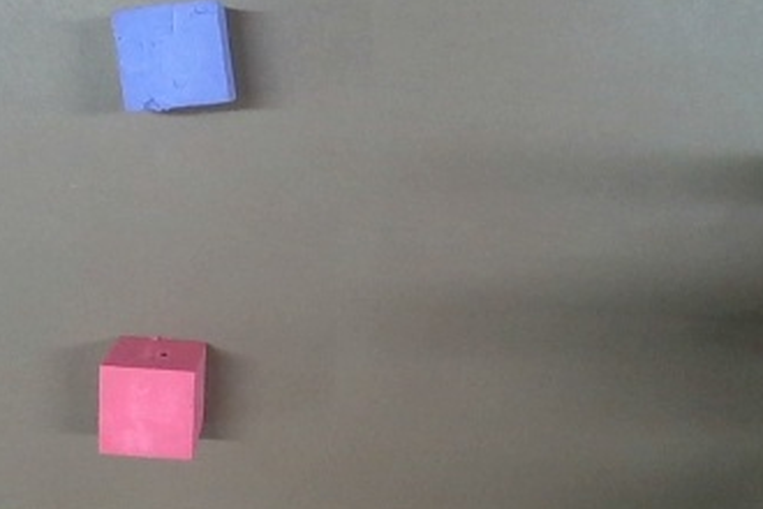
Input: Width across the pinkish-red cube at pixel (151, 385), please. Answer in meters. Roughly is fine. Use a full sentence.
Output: The estimated width of the pinkish-red cube at pixel (151, 385) is 0.06 m.
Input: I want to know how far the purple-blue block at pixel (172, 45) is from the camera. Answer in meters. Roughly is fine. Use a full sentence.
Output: From the viewpoint of this photo, the purple-blue block at pixel (172, 45) is 0.51 m away.
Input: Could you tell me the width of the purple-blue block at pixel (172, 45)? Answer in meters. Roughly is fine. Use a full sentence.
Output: The estimated width of the purple-blue block at pixel (172, 45) is 0.06 m.
